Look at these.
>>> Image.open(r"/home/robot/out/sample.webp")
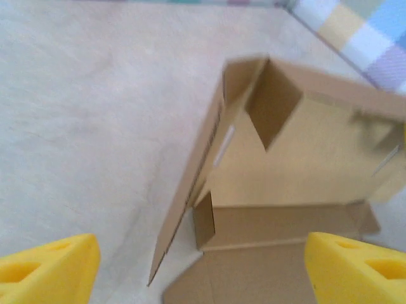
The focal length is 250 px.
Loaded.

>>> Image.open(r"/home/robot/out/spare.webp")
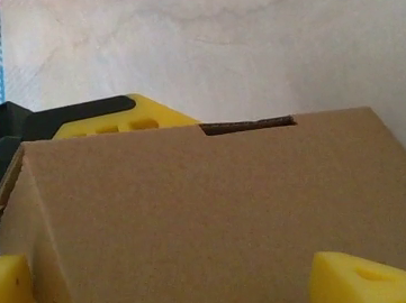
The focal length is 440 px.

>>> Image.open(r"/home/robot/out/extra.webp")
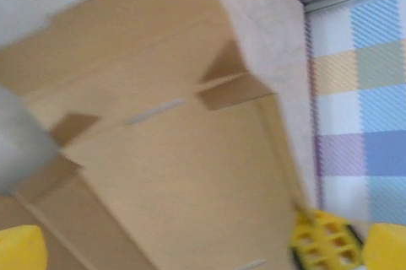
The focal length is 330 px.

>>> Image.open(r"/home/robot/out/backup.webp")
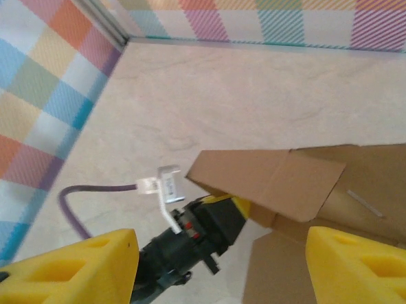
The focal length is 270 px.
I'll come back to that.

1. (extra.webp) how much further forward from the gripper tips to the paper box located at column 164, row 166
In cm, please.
13.0
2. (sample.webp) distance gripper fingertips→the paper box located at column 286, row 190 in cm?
16.8
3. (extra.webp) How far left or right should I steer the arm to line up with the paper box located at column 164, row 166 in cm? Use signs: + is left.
2.7
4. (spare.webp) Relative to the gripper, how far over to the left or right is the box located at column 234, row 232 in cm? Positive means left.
-1.5
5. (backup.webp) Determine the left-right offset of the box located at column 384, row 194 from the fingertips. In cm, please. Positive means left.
-9.1
